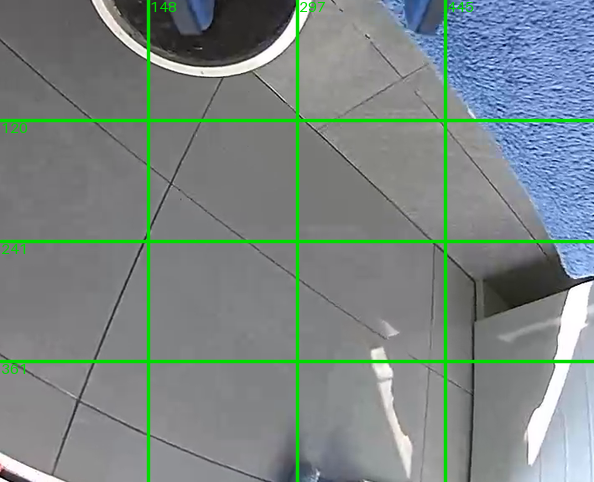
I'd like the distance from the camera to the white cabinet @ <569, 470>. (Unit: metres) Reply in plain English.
The camera's distance to the white cabinet @ <569, 470> comes out to 0.771 metres.
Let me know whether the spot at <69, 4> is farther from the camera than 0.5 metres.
Yep
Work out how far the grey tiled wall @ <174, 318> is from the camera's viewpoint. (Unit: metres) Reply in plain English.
The range from the camera to the grey tiled wall @ <174, 318> is 0.582 metres.
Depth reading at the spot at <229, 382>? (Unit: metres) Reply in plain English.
The spot at <229, 382> lies at roughly 0.608 metres from the camera.
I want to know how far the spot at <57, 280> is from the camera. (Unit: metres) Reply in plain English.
The spot at <57, 280> is at a depth of 0.488 metres.
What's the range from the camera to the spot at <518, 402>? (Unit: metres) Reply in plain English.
In this image, the depth of the spot at <518, 402> is roughly 0.933 metres.
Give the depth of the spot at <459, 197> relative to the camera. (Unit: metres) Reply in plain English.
From the viewpoint of this photo, the spot at <459, 197> is 0.997 metres away.
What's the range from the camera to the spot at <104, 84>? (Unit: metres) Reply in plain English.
Seen from the camera, the spot at <104, 84> lies at a depth of 0.607 metres.
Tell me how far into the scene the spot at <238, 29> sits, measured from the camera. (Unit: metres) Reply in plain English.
Along the camera's viewing axis, the spot at <238, 29> is 0.549 metres out.
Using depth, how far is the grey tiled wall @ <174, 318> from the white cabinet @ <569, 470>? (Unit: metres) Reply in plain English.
The 3D distance between the grey tiled wall @ <174, 318> and the white cabinet @ <569, 470> comes to 0.730 metres.
